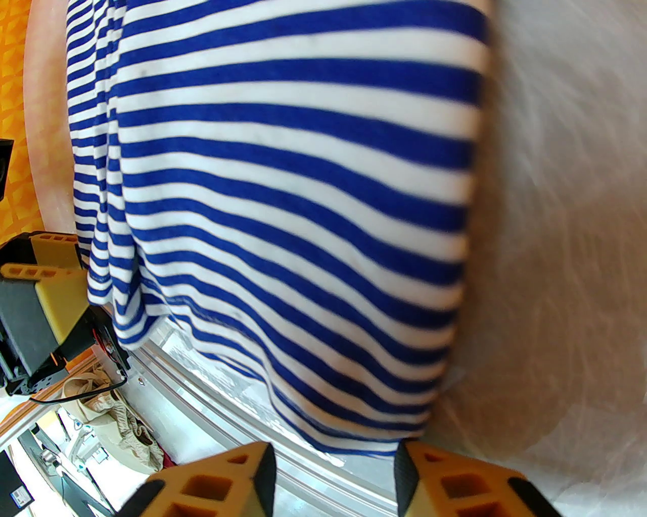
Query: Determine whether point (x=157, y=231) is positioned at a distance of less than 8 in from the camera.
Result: yes
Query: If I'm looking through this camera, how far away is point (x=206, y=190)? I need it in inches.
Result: approx. 3 in
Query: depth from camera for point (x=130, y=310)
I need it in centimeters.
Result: approx. 13 cm
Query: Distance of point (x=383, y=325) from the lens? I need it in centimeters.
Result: approx. 6 cm
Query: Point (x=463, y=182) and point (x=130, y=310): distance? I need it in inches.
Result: approx. 5 in
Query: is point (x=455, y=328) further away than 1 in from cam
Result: yes
